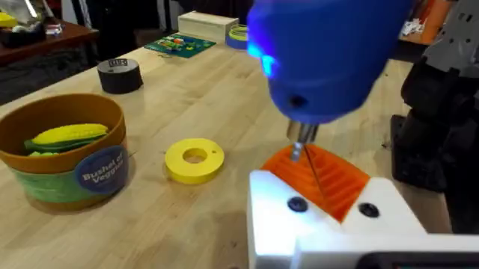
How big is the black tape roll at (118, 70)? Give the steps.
True span ≈ 8.1 cm
Opposite edges: (100, 80), (139, 71)
Apparent span = √((139 − 100)² + (80 − 71)²) = 40 px
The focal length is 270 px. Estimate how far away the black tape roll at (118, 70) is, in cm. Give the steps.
Depth = focal length × true span / apparent span = 270 × 8.1 / 40 = 54.7 cm
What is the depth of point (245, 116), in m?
0.54
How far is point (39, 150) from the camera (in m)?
0.33
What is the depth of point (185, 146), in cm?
42.9
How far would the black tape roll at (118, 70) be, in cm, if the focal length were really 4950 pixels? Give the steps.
Depth = focal length × true span / apparent span = 4950 × 8.1 / 40 = 1002.4 cm
